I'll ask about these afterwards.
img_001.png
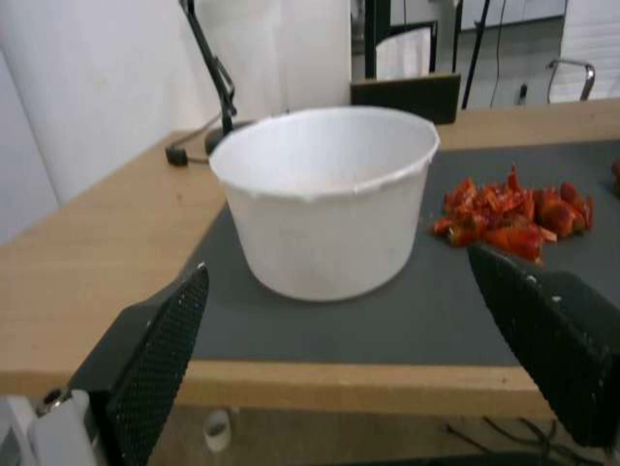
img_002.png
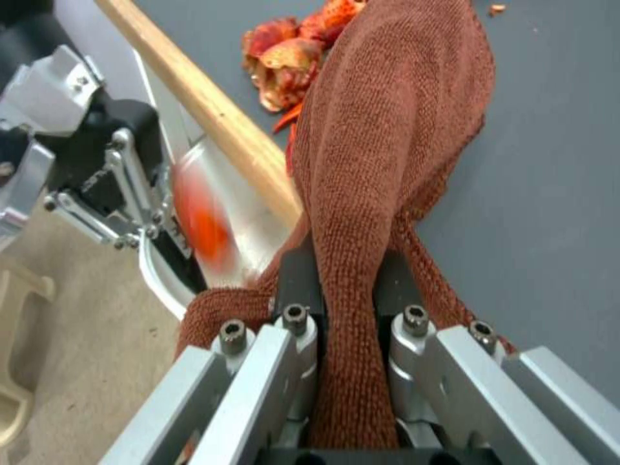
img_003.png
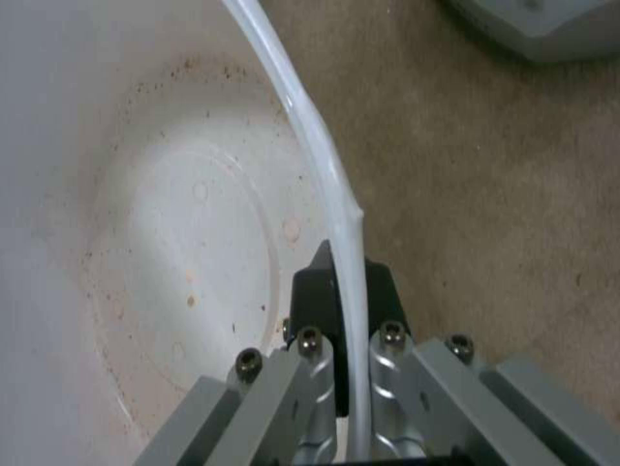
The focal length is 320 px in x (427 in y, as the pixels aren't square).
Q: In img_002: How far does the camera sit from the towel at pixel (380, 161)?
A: The z-distance from the camera to the towel at pixel (380, 161) is 103mm.
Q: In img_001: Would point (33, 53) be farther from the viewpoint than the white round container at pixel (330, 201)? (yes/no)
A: yes
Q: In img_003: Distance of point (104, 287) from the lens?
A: Relative to the camera, point (104, 287) sits at a depth of 215mm.
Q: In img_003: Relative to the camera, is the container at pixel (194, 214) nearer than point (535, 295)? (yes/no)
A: yes
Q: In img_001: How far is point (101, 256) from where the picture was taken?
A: As far as I can tell, point (101, 256) is 360mm from the camera.
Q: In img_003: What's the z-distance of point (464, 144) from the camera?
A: Measured from the camera, point (464, 144) is 584mm away.
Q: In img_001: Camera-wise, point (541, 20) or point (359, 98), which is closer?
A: In the depth comparison of point (541, 20) and point (359, 98), the closer one is point (359, 98).
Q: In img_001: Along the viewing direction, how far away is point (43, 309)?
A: Point (43, 309) sits 297mm from the camera.
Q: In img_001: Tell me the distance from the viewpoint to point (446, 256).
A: The distance between the lens and point (446, 256) is 338mm.
